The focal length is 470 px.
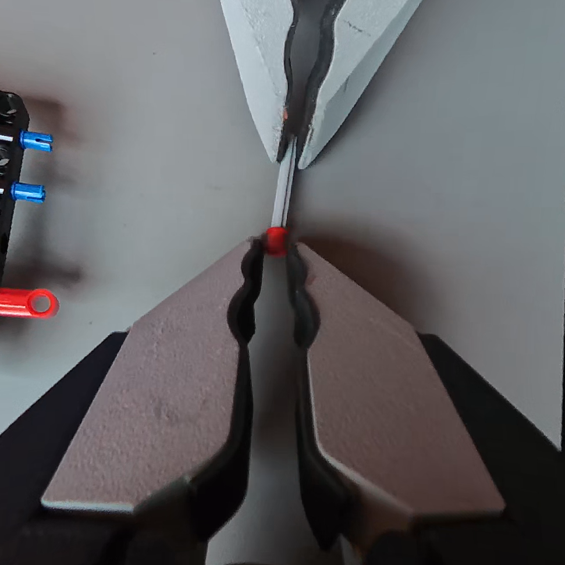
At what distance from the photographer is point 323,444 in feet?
0.238

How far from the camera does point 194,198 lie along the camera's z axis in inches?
6.18

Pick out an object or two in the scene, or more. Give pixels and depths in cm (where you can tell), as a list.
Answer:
- red bush (276, 240)
- thin grey axle (283, 196): 15.4 cm

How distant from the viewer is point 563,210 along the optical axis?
6.51 inches

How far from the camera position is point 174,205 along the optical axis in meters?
0.156

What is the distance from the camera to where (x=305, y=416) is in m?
0.078

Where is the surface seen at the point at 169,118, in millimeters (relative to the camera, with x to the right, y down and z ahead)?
(-39, -57, 162)

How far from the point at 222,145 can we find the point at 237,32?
3.8 cm

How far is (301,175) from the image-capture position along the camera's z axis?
0.529 feet

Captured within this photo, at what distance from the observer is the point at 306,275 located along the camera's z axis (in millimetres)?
116

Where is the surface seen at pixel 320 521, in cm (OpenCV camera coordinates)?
(1.1, 6.9, 13.5)

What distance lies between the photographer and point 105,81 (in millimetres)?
163
